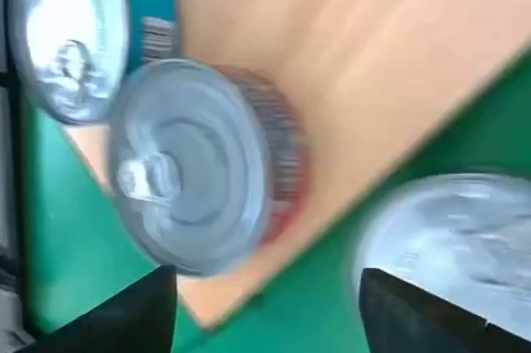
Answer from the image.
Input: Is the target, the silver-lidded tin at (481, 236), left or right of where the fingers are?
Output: right
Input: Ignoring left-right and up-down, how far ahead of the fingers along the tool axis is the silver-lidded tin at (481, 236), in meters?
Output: 0.042 m
